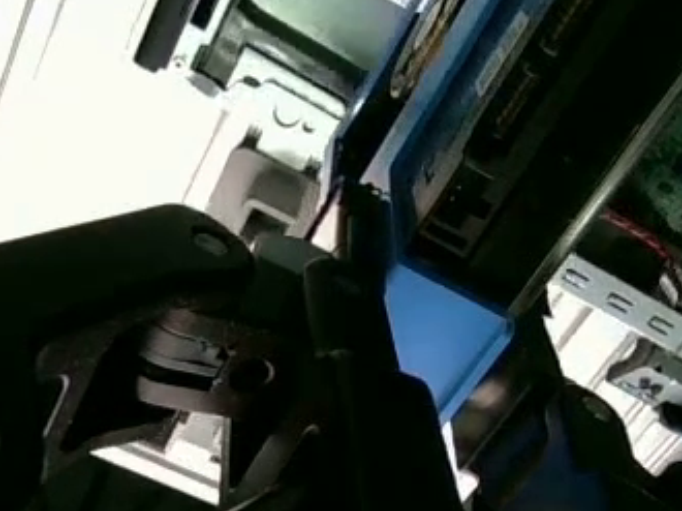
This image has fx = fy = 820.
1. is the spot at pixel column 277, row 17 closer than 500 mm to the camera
Yes
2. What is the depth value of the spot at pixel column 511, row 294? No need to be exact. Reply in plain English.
It's about 132 mm away.
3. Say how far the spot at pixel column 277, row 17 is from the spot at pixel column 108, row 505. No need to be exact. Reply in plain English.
Best guess: 1378 mm.
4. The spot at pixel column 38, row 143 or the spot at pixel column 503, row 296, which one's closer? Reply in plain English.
It looks like the spot at pixel column 503, row 296 is nearer.
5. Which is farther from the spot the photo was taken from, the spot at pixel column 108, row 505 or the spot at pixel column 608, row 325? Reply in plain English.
The spot at pixel column 108, row 505 sits farther back.
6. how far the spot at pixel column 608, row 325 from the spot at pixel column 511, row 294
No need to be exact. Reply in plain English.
About 425 mm, straight-line.
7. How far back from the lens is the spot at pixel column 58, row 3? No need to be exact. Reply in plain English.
The camera is 459 mm from the spot at pixel column 58, row 3.
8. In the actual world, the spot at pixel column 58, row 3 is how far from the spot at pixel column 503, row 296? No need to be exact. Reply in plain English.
Around 399 mm, point to point.
